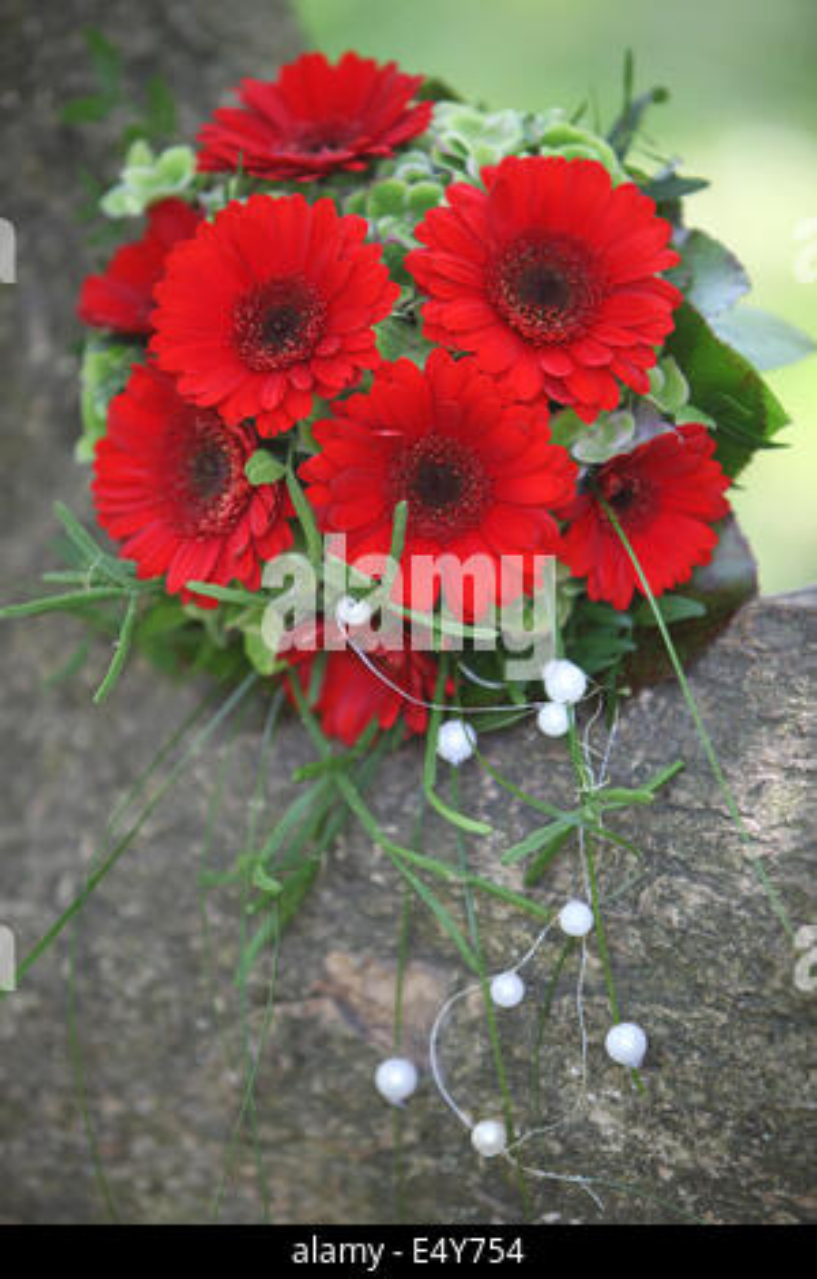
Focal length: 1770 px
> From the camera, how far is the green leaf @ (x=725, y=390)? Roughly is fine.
Roughly 54 cm.
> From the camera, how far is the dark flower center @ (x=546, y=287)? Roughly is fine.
Roughly 51 cm.
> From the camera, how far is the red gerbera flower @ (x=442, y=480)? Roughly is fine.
Roughly 51 cm.
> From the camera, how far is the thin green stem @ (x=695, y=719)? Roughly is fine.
Roughly 51 cm.
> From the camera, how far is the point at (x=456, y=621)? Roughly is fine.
Roughly 52 cm.
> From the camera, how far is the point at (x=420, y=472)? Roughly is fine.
Roughly 51 cm.
